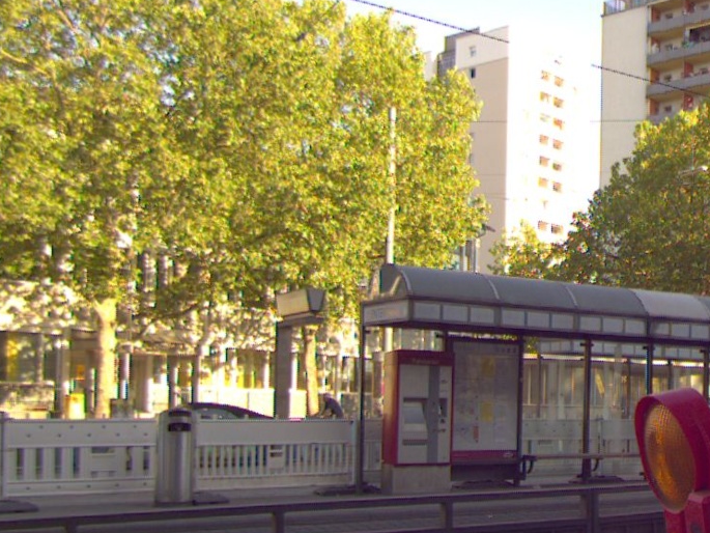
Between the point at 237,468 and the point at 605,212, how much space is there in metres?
39.9

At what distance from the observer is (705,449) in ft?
58.1

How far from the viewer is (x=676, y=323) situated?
601 inches

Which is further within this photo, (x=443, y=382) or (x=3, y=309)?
(x=3, y=309)

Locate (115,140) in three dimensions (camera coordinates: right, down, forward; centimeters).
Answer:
(-768, -396, 3825)

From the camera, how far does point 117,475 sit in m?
13.9

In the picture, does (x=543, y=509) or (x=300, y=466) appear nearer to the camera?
(x=543, y=509)

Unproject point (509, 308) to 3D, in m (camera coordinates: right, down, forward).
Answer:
(2.12, 0.53, 14.16)

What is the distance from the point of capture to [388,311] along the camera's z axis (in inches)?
546

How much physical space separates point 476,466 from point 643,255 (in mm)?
36830

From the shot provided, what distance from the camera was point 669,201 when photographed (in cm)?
5483

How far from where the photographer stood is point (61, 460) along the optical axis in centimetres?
1369

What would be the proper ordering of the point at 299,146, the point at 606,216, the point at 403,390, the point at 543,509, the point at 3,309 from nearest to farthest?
the point at 543,509
the point at 403,390
the point at 299,146
the point at 3,309
the point at 606,216

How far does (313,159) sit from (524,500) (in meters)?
27.9

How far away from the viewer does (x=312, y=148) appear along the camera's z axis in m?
38.4

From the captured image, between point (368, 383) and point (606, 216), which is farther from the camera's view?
point (606, 216)

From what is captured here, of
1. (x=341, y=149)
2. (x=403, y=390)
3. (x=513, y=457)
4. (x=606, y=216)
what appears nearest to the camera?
(x=403, y=390)

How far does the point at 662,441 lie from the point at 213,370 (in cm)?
3457

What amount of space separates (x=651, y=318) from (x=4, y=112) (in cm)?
2113

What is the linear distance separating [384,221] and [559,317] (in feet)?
81.9

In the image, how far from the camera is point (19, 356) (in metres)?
43.7

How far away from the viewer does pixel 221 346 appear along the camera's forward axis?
175 ft

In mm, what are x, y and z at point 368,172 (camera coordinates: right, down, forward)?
(562, -2927, 34700)
